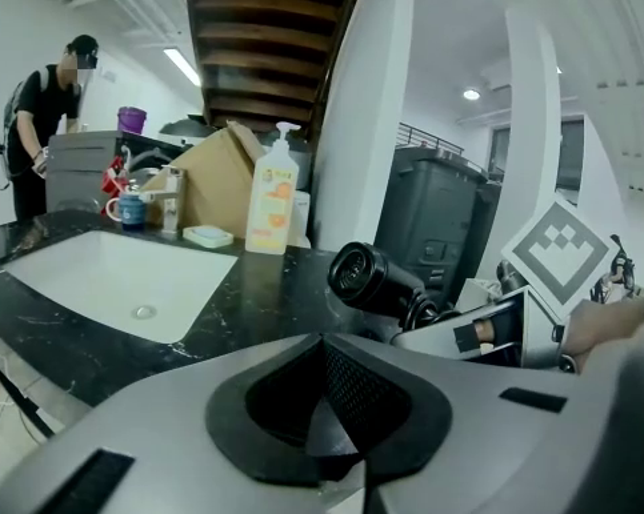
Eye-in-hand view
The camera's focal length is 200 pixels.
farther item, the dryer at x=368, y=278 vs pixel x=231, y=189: pixel x=231, y=189
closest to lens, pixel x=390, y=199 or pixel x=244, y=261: pixel x=244, y=261
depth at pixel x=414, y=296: 21.3 centimetres
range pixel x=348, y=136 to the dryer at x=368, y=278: 115.9 centimetres
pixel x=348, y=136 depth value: 107.3 centimetres
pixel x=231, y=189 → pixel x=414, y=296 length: 47.8 centimetres
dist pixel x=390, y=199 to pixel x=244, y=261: 84.0 centimetres
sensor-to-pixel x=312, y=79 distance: 150.3 centimetres
